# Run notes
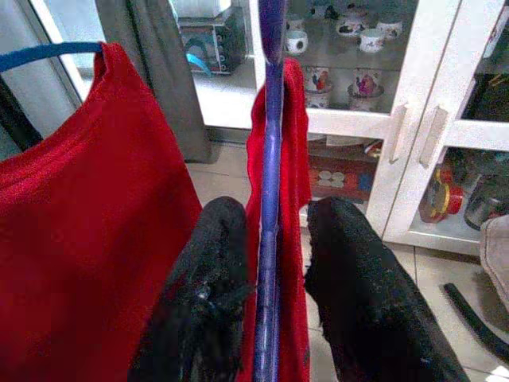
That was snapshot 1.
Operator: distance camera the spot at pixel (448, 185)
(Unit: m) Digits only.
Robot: 0.86
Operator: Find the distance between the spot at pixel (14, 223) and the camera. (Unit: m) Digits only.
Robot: 0.20
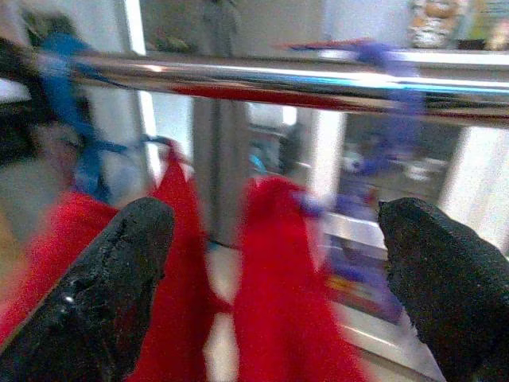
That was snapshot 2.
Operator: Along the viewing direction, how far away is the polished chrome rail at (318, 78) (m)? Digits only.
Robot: 0.14
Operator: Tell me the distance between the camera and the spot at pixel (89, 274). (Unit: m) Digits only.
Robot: 0.06
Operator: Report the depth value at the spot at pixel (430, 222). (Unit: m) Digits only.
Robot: 0.08
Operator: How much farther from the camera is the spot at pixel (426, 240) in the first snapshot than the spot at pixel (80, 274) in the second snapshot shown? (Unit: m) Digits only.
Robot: 0.88
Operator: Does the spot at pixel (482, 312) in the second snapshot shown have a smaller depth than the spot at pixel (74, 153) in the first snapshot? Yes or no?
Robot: yes
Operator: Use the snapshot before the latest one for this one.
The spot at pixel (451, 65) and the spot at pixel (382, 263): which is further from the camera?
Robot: spot at pixel (451, 65)
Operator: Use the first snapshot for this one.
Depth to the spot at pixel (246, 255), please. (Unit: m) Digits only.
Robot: 0.08
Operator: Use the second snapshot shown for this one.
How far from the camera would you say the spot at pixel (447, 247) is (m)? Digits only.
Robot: 0.07
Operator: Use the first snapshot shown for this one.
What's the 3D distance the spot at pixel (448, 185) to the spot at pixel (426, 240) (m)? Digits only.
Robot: 0.18
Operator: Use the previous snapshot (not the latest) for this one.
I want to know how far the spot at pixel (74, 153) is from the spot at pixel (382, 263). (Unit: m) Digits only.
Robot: 0.24
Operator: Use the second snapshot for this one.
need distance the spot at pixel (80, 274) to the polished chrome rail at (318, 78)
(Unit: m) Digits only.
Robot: 0.11
